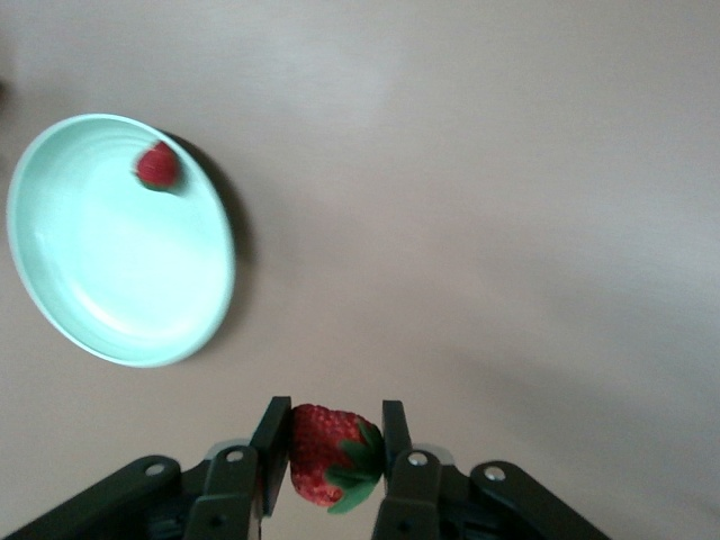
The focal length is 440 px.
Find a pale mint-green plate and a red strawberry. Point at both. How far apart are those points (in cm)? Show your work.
Pale mint-green plate: at (101, 294), depth ≈ 37.5 cm
Red strawberry: at (323, 453), depth ≈ 13.1 cm
Gap across the image ≈ 21.8 cm
Depth gap = 37.5 - 13.1 = 24.4 cm
Distance = √(gap across the image² + depth gap²) = √(21.8² + 24.4²) = 32.7 cm
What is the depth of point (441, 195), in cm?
30.3
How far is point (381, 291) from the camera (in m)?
0.328
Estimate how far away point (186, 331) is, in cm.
35.7
